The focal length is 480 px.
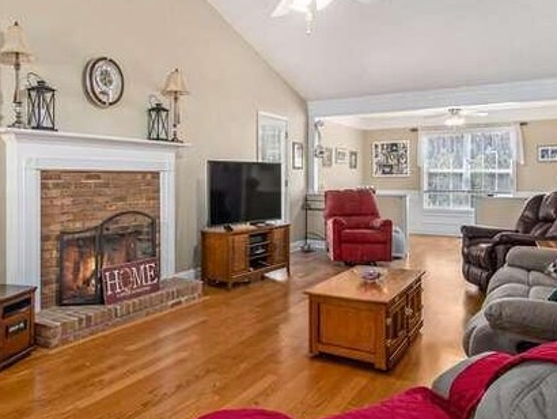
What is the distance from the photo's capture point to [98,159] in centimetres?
398

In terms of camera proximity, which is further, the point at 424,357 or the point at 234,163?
the point at 234,163

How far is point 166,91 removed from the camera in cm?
468

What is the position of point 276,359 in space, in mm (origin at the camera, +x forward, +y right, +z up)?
(3224, -25, -979)

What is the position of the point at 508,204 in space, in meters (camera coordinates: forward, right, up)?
(8.18, 3.66, 0.09)

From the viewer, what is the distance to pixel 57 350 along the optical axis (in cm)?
323

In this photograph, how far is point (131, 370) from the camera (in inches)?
117

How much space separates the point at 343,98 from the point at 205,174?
10.4 ft

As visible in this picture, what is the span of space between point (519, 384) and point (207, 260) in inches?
181

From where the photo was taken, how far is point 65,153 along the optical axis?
3683 mm

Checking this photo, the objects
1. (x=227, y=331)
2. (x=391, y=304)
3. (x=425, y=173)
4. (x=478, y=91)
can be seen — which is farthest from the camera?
(x=425, y=173)

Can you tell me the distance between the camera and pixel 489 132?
9.55 metres

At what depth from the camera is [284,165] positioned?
732 centimetres

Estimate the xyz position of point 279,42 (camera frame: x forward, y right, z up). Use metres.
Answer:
(6.22, 0.00, 2.18)

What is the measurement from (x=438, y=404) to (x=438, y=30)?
491 centimetres

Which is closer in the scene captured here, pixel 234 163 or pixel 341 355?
pixel 341 355

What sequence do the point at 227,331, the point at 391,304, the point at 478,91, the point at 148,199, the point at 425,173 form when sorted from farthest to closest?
the point at 425,173 > the point at 478,91 > the point at 148,199 > the point at 227,331 > the point at 391,304

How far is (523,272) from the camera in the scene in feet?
12.4

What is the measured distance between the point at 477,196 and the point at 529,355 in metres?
8.33

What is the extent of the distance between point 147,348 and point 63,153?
5.45ft

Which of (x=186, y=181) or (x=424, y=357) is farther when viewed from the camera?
(x=186, y=181)

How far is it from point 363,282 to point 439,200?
23.2 feet

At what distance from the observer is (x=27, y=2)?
11.5 feet
